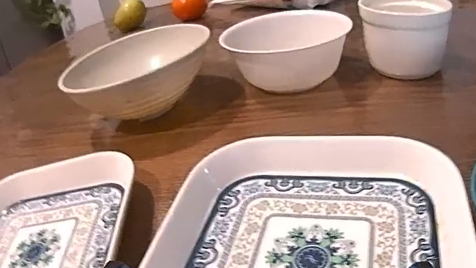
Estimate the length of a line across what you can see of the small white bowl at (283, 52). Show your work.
Physical size ≈ 8.8 cm
Edge pixels: (231, 53), (342, 50)
Size in pixels = √((342 - 231)² + (53 - 50)²) = 111 px
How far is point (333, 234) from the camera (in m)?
0.18
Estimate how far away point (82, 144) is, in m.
0.30
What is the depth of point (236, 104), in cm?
31.2
